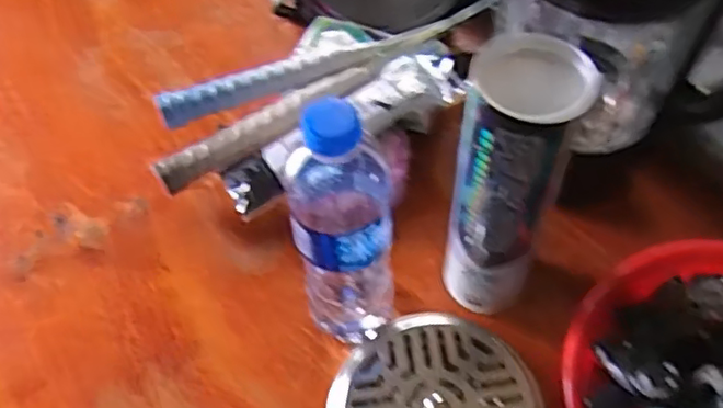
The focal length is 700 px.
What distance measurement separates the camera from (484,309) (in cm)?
54.2

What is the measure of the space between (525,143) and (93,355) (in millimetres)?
367

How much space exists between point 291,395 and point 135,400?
0.382 feet

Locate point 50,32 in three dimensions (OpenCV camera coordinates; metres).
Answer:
(-0.336, -0.186, 0.753)

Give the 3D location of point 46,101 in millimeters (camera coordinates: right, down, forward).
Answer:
(-312, -101, 688)

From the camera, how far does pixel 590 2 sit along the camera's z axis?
426 mm

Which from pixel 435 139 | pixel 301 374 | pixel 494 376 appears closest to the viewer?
pixel 494 376

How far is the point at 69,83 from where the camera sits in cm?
70.1

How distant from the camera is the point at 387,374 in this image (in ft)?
1.586

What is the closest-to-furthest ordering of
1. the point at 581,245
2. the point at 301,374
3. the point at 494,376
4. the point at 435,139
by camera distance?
the point at 494,376 → the point at 301,374 → the point at 581,245 → the point at 435,139

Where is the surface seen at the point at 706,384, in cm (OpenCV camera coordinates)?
(23.9, 12.5, 48.2)

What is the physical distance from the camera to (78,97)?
2.255 ft

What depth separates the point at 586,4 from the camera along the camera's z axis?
16.91 inches

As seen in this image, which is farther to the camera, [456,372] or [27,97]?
[27,97]

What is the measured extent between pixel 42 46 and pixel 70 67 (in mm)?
50

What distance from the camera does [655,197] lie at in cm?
64.1

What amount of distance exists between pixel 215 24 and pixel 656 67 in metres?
0.456

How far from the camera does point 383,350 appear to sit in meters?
0.494

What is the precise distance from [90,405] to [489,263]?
31.1 centimetres

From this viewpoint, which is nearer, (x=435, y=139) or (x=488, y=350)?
(x=488, y=350)

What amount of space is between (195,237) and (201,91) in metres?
0.126

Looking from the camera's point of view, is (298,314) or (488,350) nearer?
(488,350)

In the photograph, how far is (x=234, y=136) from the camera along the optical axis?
59.6 centimetres
